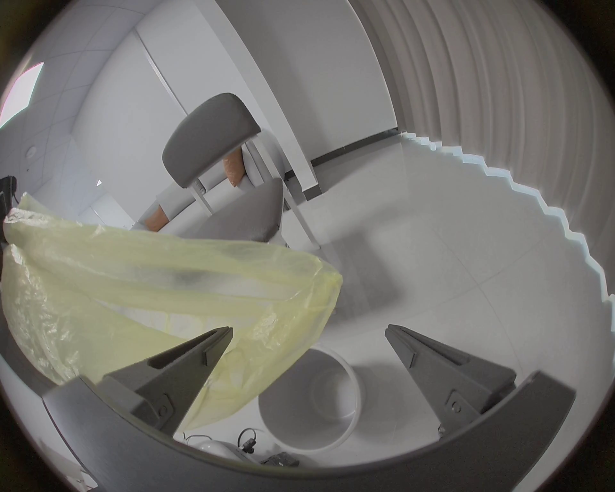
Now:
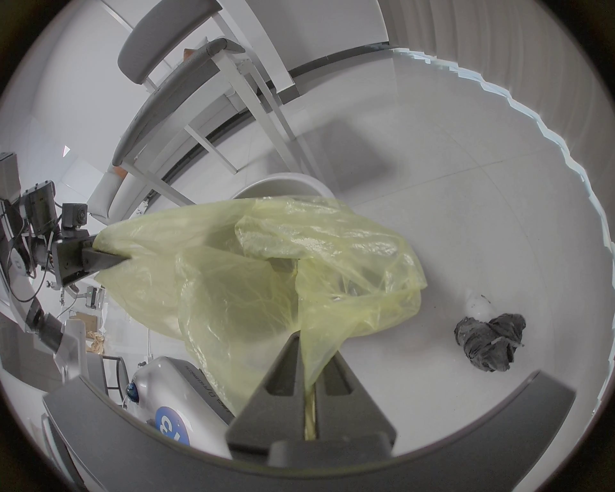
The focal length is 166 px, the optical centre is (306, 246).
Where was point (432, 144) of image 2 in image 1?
[437, 266]
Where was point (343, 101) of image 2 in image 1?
[360, 208]
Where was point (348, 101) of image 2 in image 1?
[365, 209]
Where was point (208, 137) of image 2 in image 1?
hidden
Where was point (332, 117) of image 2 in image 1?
[352, 228]
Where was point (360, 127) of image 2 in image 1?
[376, 245]
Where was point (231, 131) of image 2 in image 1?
hidden
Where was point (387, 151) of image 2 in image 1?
[399, 275]
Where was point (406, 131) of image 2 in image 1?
[416, 251]
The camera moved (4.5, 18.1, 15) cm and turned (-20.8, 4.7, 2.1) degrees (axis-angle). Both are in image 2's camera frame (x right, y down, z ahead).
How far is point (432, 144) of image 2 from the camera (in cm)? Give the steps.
Match in image 1: (437, 266)
Lens distortion: too large to triangulate
Depth ≈ 39.3 cm
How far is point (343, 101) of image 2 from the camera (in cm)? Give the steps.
Match in image 1: (360, 208)
Lens distortion: too large to triangulate
Depth ≈ 67.5 cm
